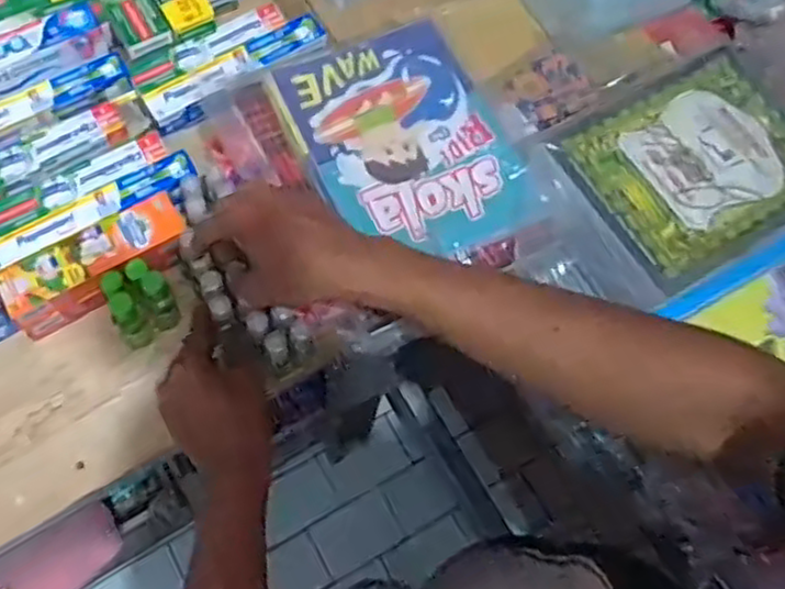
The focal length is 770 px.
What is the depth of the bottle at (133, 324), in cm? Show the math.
Edge pixels: (116, 293), (144, 346)
True span ~ 5.1 cm
Span in pixels = sqrt((144 - 116)**2 + (346 - 293)**2) = 60 px
Distance = focal length * true span / span in pixels = 770 * 5.1 / 60 = 65.4 cm
